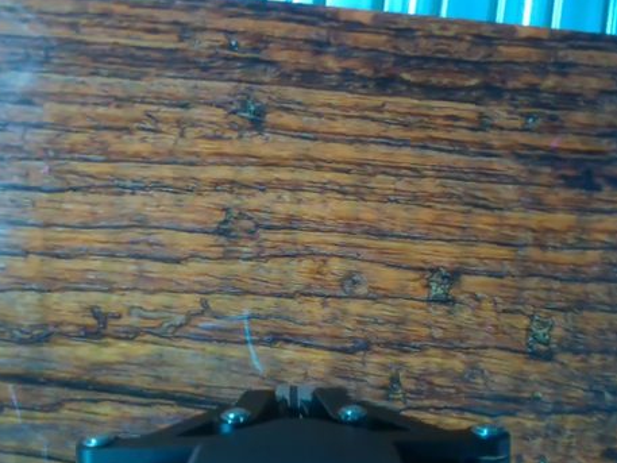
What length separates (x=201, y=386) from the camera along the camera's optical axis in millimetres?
416

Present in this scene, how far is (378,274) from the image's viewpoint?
421mm

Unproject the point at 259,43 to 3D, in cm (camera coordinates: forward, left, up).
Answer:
(41.3, 3.3, 12.7)

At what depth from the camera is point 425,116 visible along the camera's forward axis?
420 millimetres

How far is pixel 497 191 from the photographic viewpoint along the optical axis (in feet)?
1.389

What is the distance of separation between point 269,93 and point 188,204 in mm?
93

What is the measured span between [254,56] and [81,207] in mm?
154

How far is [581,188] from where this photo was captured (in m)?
0.427

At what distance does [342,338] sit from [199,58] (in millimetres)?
213

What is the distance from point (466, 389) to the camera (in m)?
0.426

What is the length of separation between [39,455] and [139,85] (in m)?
0.257

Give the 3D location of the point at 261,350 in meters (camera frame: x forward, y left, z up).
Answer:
(0.418, 0.032, -0.081)

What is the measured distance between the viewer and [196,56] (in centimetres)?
41.0

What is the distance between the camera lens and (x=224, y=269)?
41.5 cm

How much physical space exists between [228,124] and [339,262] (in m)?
0.120

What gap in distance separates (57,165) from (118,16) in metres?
0.107

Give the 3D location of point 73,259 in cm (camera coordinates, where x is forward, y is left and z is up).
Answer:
(40.9, 15.7, -1.9)

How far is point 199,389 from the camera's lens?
0.416 metres
